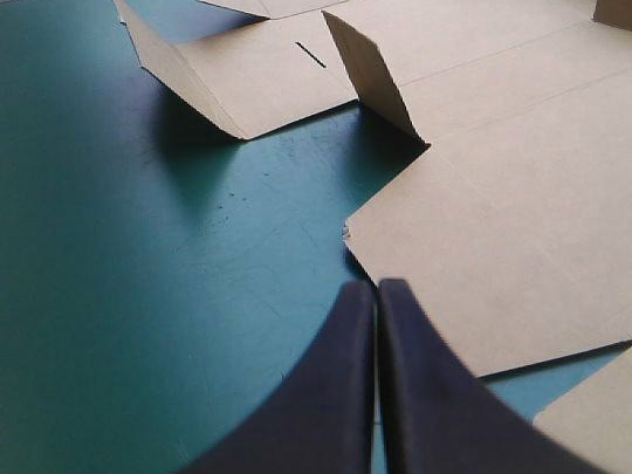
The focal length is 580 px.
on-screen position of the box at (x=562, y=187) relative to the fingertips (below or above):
above
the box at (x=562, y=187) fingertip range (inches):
12
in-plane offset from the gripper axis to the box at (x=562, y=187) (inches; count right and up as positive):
5, -3
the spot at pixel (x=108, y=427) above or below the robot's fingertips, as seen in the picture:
below
